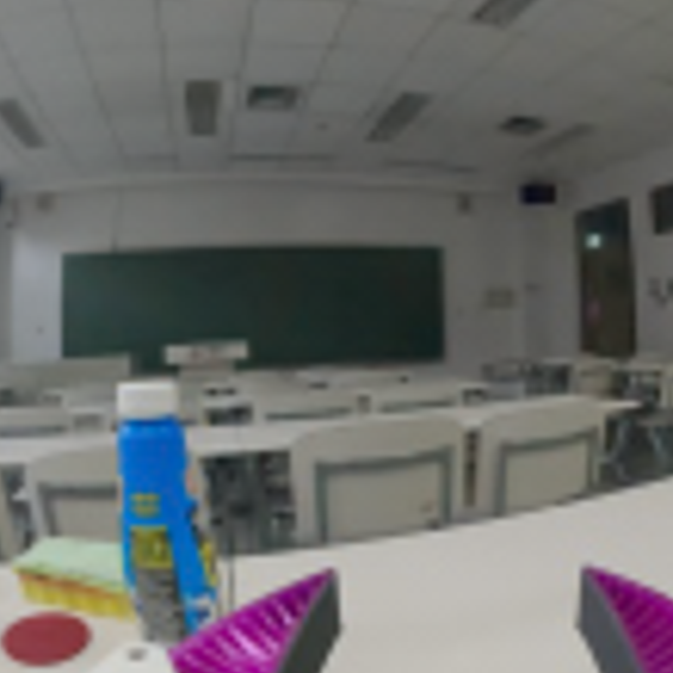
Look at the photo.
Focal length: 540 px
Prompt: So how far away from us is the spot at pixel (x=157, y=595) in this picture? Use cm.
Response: about 30.2 centimetres

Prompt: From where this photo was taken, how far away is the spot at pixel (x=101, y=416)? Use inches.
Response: about 83.3 inches

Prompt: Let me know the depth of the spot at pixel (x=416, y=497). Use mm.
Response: about 1313 millimetres

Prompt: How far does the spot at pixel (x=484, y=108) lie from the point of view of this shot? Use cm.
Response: about 453.0 centimetres

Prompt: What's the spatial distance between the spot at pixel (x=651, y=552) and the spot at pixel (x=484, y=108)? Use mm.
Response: about 4787 millimetres

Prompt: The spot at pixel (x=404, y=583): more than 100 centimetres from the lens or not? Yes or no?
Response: no

